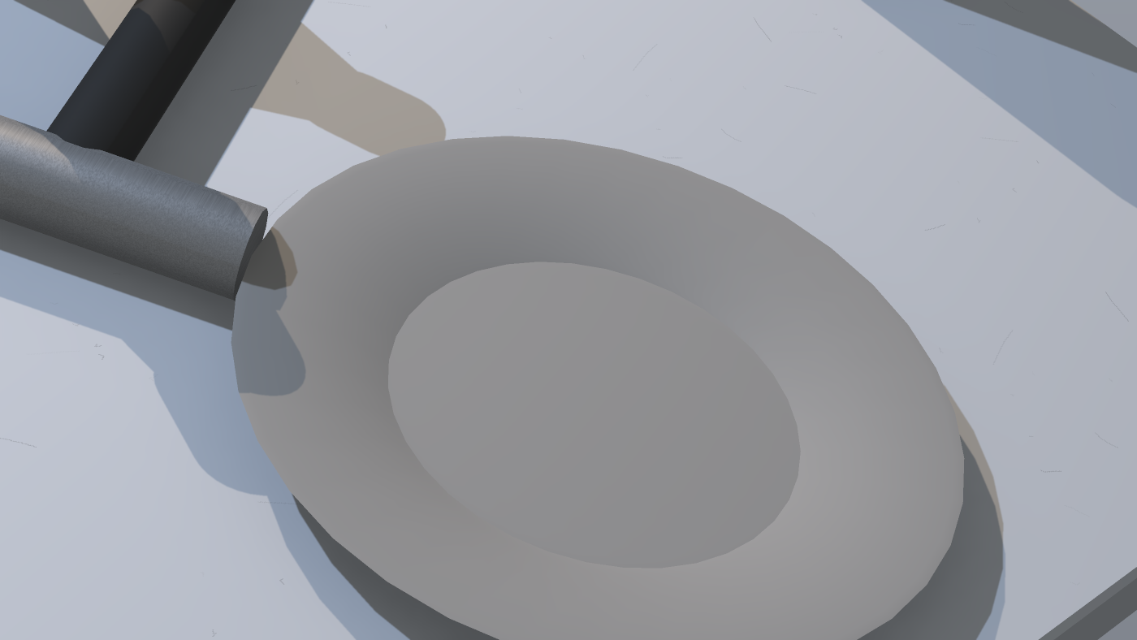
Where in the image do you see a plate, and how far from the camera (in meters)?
(595, 399), 0.690 meters

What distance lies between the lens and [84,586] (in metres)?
0.603

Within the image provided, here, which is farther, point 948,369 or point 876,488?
point 948,369

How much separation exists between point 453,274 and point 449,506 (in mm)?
92

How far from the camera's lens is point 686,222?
29.33 inches

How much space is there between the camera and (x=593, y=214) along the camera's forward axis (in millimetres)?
739

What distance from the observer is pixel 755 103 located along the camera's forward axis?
32.23 inches

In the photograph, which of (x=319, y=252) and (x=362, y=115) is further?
(x=362, y=115)

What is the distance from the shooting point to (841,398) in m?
0.707

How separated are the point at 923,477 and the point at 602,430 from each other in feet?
0.294

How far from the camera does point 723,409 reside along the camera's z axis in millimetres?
699

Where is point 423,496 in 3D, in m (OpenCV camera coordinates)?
(-0.037, 0.046, 0.641)

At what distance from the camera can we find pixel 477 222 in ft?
2.377

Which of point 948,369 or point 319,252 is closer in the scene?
point 319,252

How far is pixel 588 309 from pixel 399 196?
2.51 inches

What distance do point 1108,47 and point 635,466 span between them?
1.040ft

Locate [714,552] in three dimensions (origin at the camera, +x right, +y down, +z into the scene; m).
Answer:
(0.039, 0.062, 0.657)

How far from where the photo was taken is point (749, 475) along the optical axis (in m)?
0.682
